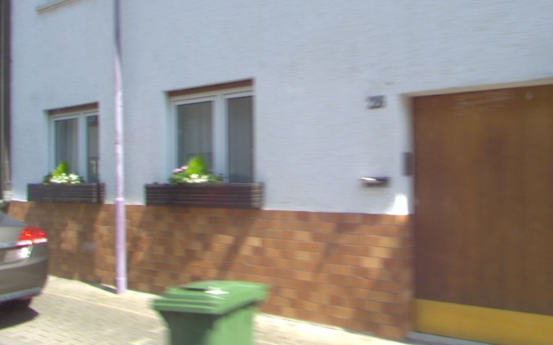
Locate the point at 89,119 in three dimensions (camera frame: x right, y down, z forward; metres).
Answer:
(-2.76, -0.77, 7.94)

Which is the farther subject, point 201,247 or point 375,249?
point 201,247

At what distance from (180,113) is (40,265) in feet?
7.62

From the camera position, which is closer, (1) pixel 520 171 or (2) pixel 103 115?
(1) pixel 520 171

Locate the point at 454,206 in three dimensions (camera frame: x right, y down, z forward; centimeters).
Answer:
(163, 30, 441)

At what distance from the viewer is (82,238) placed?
7730 mm

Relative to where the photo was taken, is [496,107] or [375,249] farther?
[375,249]

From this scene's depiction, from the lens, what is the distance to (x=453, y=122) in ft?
14.5

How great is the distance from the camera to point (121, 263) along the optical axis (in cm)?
675

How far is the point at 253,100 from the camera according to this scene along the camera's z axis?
6.15 m

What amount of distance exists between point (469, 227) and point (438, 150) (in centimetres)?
73

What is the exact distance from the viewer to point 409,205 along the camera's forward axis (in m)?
4.61

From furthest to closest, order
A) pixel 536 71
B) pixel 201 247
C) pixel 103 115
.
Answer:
pixel 103 115
pixel 201 247
pixel 536 71

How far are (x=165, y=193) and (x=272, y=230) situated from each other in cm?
160

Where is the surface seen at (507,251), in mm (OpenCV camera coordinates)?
(1988, 660, 4089)

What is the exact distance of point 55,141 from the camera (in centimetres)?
856

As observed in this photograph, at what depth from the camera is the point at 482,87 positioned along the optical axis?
159 inches

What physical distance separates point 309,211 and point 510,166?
79.5 inches

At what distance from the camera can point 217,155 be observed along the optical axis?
6176 millimetres

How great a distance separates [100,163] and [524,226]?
5823mm

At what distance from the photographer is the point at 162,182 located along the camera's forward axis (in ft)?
21.8

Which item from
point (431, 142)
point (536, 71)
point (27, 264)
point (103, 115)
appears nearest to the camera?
point (536, 71)

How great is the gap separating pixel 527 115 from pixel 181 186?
12.8 feet
